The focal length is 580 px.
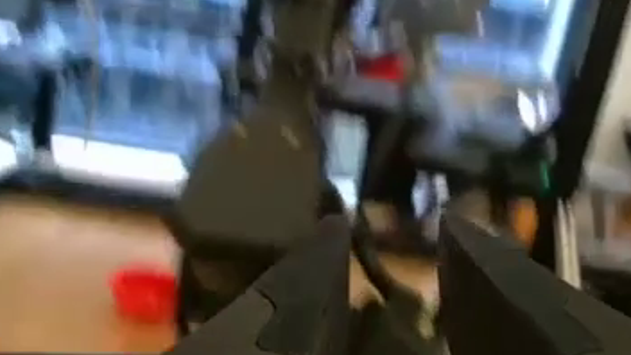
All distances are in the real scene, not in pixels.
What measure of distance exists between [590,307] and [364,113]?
1102 mm

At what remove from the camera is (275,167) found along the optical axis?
0.237 meters

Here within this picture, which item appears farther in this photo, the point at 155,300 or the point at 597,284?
the point at 597,284

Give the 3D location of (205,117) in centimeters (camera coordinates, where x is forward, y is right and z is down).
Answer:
(338.4, -63.7, -35.3)

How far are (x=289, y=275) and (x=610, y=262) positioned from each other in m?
0.901

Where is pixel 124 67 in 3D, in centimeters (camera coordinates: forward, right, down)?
(328.1, -107.7, -62.7)

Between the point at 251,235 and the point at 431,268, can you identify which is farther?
the point at 431,268

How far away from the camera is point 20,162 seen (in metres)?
0.835

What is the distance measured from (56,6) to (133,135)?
32.18 inches

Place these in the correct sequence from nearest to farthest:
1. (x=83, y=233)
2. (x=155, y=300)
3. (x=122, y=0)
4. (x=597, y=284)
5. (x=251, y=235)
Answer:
1. (x=251, y=235)
2. (x=155, y=300)
3. (x=83, y=233)
4. (x=597, y=284)
5. (x=122, y=0)

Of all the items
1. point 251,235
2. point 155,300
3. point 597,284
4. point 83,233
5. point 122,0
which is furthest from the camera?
point 122,0

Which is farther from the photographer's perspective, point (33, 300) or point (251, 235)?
point (33, 300)

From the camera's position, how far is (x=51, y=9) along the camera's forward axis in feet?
10.374

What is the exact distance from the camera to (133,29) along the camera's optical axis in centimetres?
324.2

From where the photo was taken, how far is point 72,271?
0.625m

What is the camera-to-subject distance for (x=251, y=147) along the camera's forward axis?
239mm

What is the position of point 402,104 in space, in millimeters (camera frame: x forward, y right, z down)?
(1173, 178, -149)

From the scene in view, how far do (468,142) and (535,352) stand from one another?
1232mm

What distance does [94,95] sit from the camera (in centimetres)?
330.1

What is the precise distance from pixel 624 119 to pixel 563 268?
104.03 inches

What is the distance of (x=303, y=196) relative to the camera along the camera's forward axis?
0.233m

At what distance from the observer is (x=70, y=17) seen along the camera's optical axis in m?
3.191

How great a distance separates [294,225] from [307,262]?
140mm
